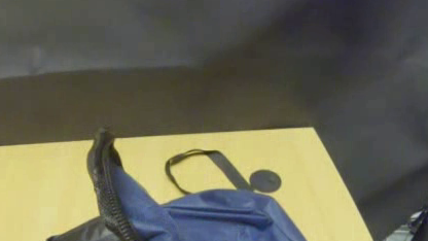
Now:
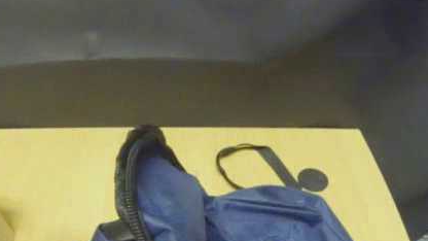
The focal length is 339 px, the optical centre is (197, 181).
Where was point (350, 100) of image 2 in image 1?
[299, 98]
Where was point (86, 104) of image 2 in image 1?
[36, 119]
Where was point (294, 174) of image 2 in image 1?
[246, 177]
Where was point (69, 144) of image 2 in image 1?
[20, 161]
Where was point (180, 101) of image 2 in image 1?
[125, 111]
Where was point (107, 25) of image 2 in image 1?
[49, 38]
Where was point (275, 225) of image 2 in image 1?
[221, 230]
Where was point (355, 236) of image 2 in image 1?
[310, 237]
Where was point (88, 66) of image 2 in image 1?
[34, 81]
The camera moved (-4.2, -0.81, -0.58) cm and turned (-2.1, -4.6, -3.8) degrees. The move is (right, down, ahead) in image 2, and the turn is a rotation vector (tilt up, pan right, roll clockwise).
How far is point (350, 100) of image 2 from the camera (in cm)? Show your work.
Same point in image 1: (299, 98)
Lens distortion: too large to triangulate
Depth by eye ≈ 60.4 cm
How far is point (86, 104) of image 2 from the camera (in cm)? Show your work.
Same point in image 1: (36, 119)
Lens distortion: too large to triangulate
Depth by eye ≈ 65.1 cm
